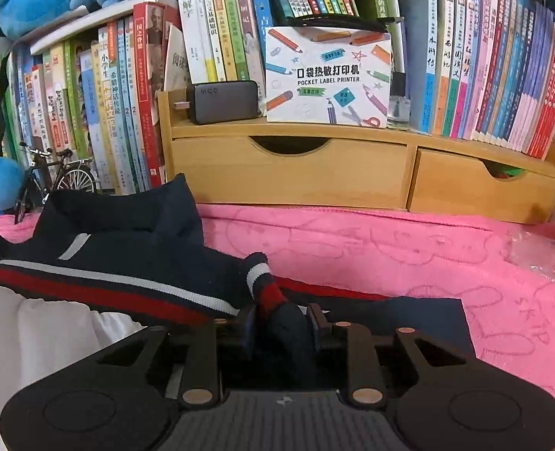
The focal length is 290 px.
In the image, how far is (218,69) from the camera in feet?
0.949

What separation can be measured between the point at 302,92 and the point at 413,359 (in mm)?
238

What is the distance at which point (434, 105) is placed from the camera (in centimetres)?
24.9

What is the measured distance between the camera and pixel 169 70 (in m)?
0.260

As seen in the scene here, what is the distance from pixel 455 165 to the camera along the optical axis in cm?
24.9

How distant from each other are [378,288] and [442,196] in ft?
0.462

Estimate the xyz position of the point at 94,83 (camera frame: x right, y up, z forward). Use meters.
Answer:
(-0.221, 0.176, 0.272)

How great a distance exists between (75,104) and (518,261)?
52.4 centimetres

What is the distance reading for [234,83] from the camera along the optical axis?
0.263 meters

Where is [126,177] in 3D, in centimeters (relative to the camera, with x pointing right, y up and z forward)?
(-18.5, 6.1, 32.3)

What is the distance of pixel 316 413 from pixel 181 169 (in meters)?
0.263

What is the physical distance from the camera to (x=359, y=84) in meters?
0.234

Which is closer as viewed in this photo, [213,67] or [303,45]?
[303,45]

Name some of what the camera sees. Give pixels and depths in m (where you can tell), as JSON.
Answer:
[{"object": "wooden organizer", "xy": [316, 170], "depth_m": 0.267}, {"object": "pink towel", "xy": [412, 247], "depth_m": 0.229}, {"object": "dark charger block", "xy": [225, 100], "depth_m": 0.264}, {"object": "white cloth", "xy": [46, 344]}, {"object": "white box", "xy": [327, 75], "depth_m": 0.234}, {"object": "navy sweater", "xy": [123, 256]}]

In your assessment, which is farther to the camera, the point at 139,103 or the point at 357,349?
the point at 139,103

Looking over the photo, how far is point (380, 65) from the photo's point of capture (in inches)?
8.79

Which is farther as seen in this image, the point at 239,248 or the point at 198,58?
the point at 198,58

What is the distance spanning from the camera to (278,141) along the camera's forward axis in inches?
10.37
